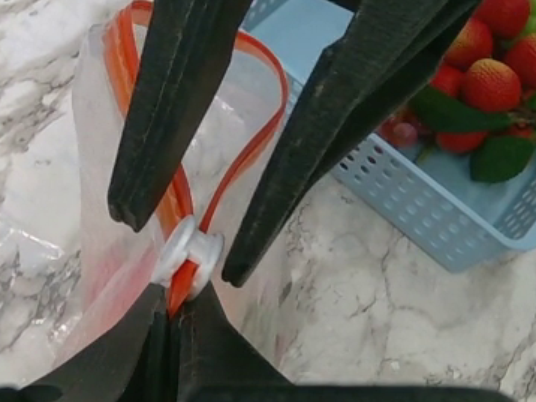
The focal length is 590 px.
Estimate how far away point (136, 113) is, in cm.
11.0
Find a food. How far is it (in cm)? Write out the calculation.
Pixel: (473, 45)
Edge pixels: (459, 68), (486, 27)
Size in pixels = √((486 - 459)² + (68 - 27)²) = 49 px
Actual size ≈ 3.4 cm
Distance = focal length · actual size / size in pixels = 590 · 3.4 / 49 = 40.9 cm
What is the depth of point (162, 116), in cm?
11.0
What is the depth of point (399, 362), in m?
0.422
